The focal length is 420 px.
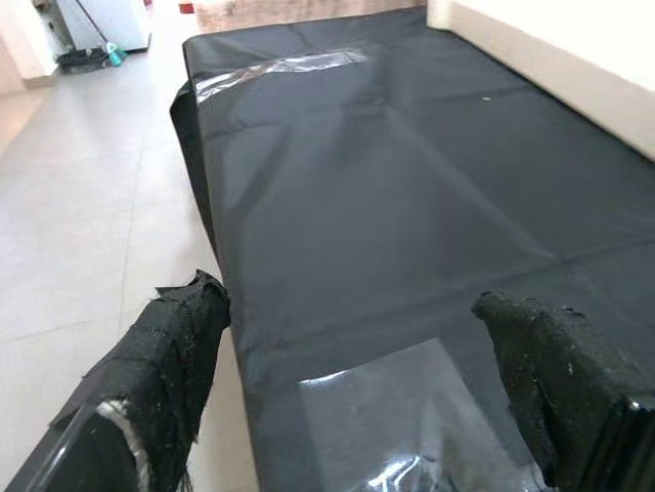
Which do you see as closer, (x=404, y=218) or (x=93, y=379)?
(x=93, y=379)

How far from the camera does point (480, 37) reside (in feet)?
1.52

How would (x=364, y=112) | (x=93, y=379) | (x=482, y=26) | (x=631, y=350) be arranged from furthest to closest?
1. (x=482, y=26)
2. (x=364, y=112)
3. (x=631, y=350)
4. (x=93, y=379)

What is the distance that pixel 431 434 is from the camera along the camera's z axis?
0.15 metres

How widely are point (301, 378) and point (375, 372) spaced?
31 mm

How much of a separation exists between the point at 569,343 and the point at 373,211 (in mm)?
180

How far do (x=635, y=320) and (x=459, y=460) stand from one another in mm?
106

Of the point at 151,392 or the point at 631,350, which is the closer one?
the point at 151,392

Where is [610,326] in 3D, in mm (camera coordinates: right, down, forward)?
(123, 34, 181)

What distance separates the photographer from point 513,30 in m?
0.42

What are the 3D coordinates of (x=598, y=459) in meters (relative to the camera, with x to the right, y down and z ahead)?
(0.042, 0.033, 0.065)

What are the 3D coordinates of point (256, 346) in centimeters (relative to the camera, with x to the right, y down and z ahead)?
(-3.1, 4.2, 18.0)

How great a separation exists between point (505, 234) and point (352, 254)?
8.6 centimetres

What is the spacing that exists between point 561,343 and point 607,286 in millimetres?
156

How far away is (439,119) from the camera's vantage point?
0.34m

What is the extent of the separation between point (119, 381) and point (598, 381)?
0.07m

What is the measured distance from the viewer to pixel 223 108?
1.181 ft

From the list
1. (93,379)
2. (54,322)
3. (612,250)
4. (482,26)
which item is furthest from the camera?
(54,322)

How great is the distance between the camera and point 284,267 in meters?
0.21

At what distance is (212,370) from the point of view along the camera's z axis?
0.298ft

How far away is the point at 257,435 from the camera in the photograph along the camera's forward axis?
154 millimetres

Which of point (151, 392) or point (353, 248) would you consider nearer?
point (151, 392)

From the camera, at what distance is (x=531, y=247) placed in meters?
0.22
